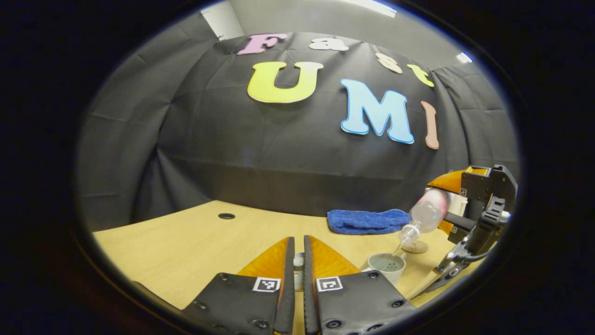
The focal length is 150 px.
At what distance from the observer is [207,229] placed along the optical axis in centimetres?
31.9

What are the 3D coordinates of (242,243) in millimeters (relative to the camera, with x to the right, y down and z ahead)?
(-123, 188, 291)

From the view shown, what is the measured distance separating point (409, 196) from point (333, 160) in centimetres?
43.7

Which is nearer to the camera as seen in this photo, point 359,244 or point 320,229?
point 359,244

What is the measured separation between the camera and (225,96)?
1.887ft

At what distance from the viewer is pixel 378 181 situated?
1.837 ft

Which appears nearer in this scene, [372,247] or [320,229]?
[372,247]

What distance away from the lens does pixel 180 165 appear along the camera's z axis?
22.73 inches

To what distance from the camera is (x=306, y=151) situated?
57.1 centimetres

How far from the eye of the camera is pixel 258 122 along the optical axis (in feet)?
1.886

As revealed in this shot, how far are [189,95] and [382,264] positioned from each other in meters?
1.096

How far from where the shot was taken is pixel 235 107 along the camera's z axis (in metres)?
0.574

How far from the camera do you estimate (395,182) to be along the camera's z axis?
55.6cm

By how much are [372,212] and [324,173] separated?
292 mm

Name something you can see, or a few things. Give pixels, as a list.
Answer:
- lid (298, 263)

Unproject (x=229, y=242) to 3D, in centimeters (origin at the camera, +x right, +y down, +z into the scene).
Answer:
(-15.4, 18.6, 28.2)

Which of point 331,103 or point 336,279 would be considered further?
point 331,103

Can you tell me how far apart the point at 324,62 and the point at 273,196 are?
2.665 feet
